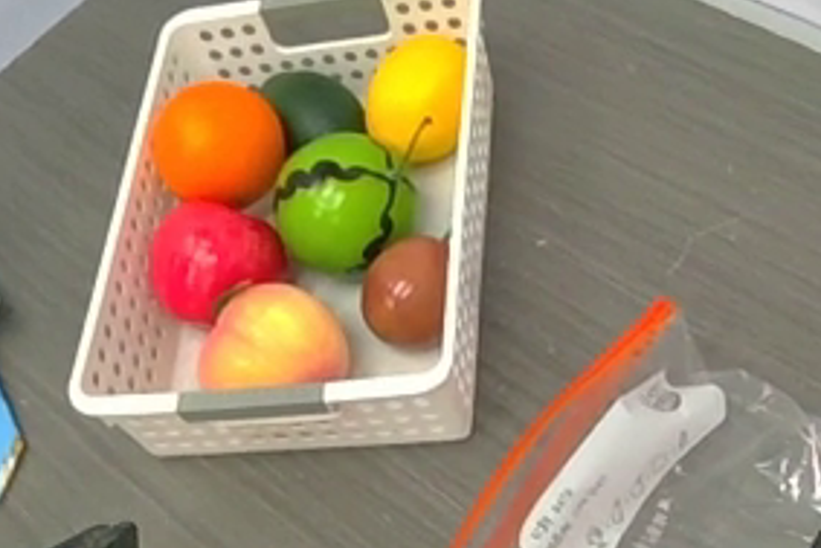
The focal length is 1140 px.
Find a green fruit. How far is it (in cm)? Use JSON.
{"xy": [343, 195], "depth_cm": 63.4}
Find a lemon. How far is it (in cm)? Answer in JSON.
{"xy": [416, 97], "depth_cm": 68.4}
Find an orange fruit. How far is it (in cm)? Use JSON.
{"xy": [216, 140], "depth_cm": 66.4}
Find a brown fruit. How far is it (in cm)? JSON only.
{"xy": [407, 282], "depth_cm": 62.5}
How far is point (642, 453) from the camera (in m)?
0.560
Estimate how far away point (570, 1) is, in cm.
78.6
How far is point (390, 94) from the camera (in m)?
0.691
